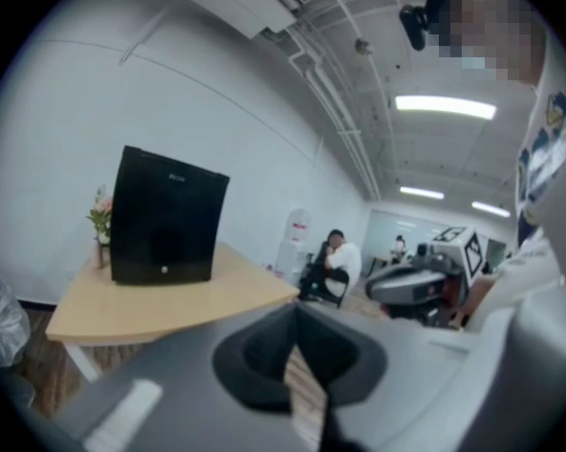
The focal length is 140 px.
(1) Tell me the distance from the viewpoint to the fridge.
Solution: The range from the camera to the fridge is 0.45 meters.
(2) camera to the surface at (172, 269) longer than camera to the surface at (336, 272)? Write 1 for yes and 0 for no.
Solution: 0
